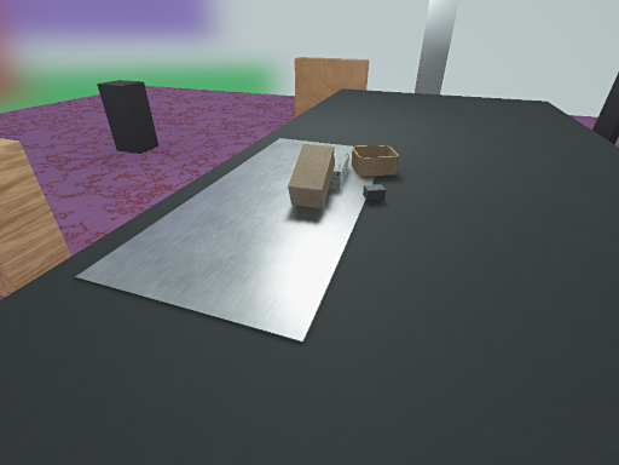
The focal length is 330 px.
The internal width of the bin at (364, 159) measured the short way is 6.1 cm.
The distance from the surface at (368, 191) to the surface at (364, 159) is 10.0 cm.
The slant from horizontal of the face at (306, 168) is 23°.
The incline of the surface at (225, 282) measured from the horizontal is 0°.
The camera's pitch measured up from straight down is 58°.
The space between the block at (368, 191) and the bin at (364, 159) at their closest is 7.5 cm.
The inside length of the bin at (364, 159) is 6.8 cm.
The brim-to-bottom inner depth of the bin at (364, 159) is 3.0 cm.
